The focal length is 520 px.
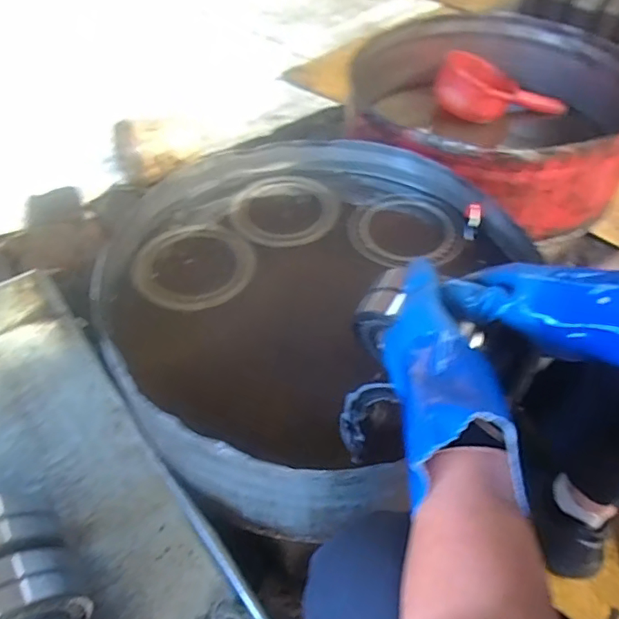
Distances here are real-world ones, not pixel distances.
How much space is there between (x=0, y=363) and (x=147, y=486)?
1.127ft

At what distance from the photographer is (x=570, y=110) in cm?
110.7

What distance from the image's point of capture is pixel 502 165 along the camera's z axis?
0.805 metres

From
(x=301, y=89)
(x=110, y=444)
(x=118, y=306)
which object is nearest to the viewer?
(x=118, y=306)

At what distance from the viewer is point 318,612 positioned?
13.09 inches

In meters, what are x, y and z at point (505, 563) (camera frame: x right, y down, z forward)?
(0.105, 0.136, 0.280)

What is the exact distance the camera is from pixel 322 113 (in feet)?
5.019

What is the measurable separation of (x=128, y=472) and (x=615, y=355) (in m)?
0.625

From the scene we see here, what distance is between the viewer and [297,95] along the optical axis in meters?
1.783

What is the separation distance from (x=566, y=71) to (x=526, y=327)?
929mm

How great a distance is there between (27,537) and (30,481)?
0.183 m

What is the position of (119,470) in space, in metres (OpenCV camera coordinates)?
(-0.269, 0.227, 0.737)

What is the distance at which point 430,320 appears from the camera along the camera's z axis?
0.401m

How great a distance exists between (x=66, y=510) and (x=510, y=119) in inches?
43.88

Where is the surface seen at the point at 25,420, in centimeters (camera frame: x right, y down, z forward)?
(-42.6, 16.6, 78.0)

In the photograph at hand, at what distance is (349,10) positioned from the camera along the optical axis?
207.0cm

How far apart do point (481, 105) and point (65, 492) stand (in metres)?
1.028

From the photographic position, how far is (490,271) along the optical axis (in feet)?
1.486

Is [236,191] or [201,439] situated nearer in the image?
[201,439]

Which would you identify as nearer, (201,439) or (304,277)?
(201,439)

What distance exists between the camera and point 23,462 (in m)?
0.739

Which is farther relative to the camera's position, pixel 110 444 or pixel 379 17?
pixel 379 17

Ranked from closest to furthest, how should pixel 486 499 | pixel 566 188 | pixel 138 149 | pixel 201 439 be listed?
pixel 486 499 → pixel 201 439 → pixel 566 188 → pixel 138 149
